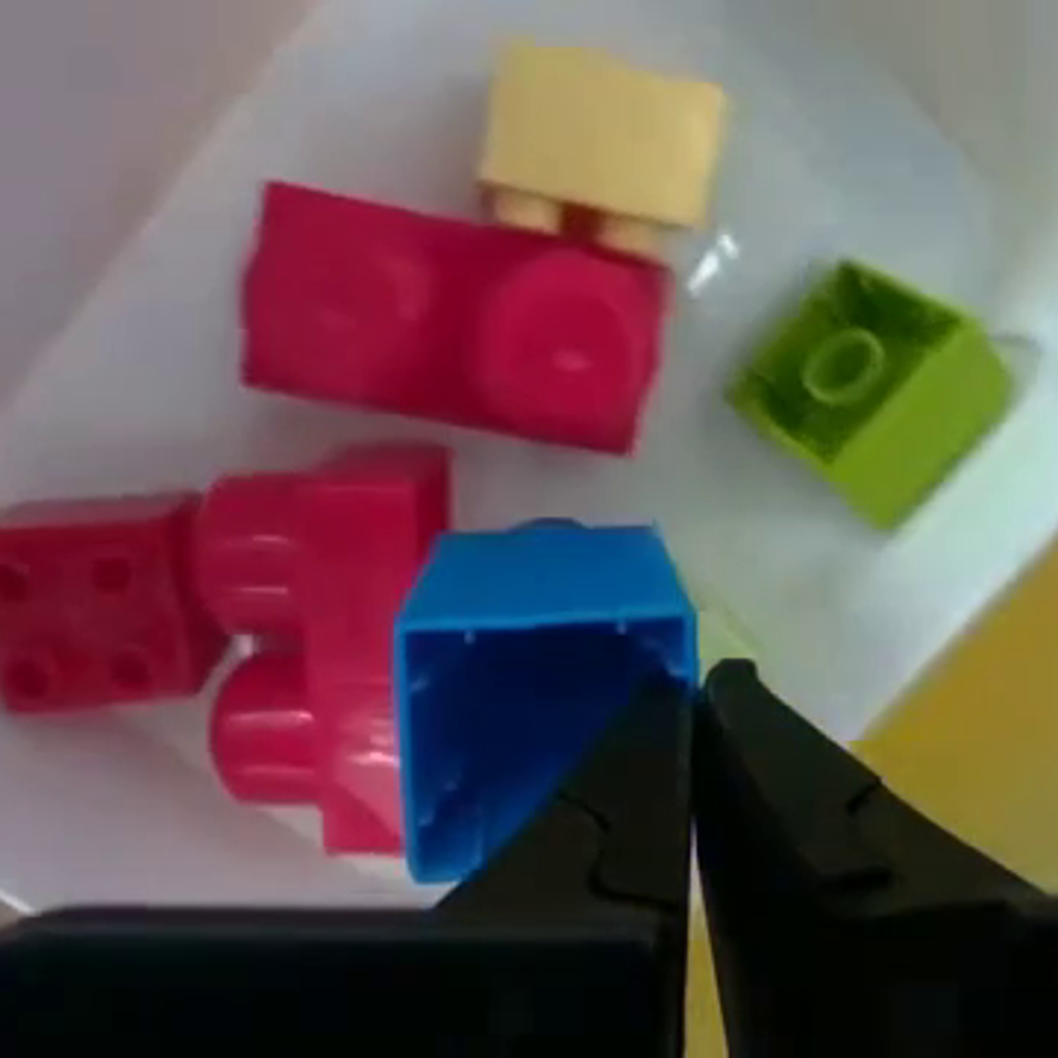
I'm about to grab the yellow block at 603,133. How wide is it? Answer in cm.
roughly 1.9 centimeters
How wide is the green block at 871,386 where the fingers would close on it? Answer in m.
roughly 0.037 meters
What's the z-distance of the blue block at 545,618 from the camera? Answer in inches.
roughly 4.1 inches
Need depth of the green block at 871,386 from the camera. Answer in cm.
roughly 14.7 centimeters
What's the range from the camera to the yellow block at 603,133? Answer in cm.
roughly 13.0 centimeters
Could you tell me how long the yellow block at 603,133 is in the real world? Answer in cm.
roughly 3.1 centimeters
